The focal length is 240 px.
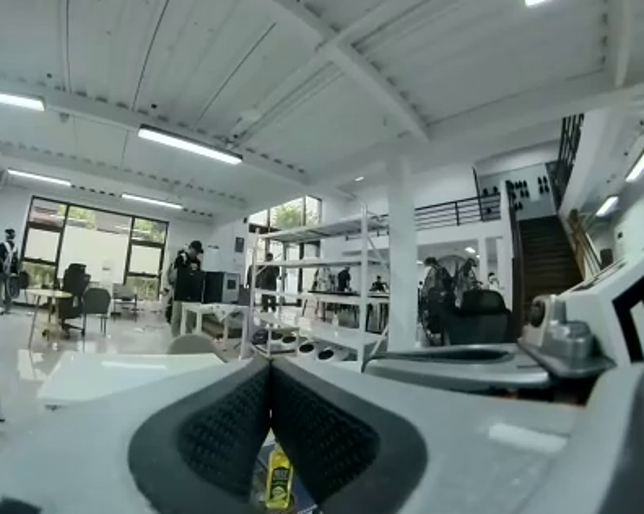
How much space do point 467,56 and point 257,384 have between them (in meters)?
2.586

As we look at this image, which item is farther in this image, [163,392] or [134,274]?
[134,274]

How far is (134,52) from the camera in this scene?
4.098ft

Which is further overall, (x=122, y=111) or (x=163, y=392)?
(x=122, y=111)

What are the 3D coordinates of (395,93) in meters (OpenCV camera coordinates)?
(0.751, -1.497, 2.032)

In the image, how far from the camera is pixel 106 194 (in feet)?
11.553

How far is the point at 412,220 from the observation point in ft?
9.081

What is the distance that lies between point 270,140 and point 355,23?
1.934m

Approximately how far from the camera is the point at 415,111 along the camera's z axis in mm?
2361

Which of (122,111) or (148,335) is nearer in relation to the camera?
(122,111)

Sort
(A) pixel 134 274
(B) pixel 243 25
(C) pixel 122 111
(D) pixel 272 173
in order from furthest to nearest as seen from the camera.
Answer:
(A) pixel 134 274, (D) pixel 272 173, (C) pixel 122 111, (B) pixel 243 25

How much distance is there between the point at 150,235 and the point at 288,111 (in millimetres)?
3787

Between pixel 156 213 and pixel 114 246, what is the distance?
3.574 feet

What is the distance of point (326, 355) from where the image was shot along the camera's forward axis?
2813mm

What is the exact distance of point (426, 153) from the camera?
8.823ft

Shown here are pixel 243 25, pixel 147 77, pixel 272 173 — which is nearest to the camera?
pixel 243 25

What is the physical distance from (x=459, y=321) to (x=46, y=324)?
15.985 feet

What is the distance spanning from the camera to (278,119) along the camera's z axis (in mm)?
2477

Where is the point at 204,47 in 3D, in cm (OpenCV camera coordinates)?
(-87.0, -168.7, 140.9)

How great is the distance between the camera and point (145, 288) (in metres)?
4.064

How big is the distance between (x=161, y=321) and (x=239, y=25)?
513.4 centimetres

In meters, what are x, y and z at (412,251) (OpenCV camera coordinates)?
(0.990, -0.054, 2.700)

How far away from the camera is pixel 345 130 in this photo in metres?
2.759
